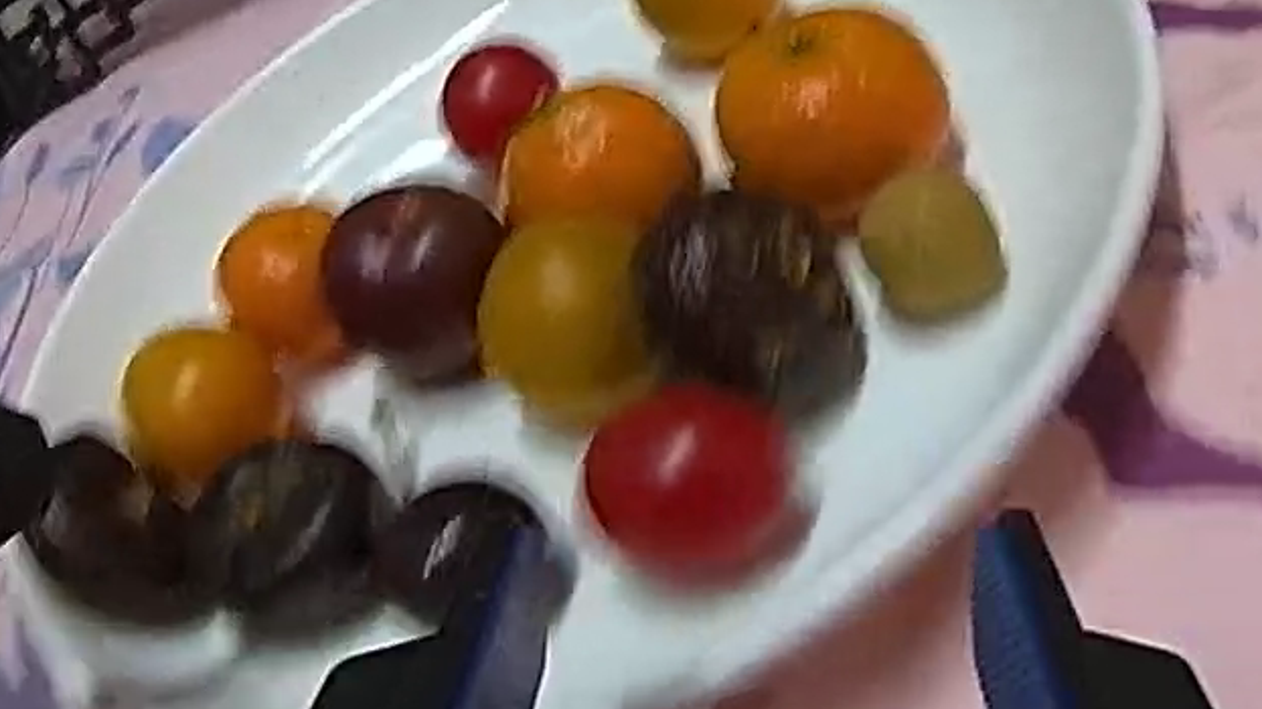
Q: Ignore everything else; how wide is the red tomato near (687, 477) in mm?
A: 32 mm
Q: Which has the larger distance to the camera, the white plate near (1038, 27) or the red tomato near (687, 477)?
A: That's the white plate.
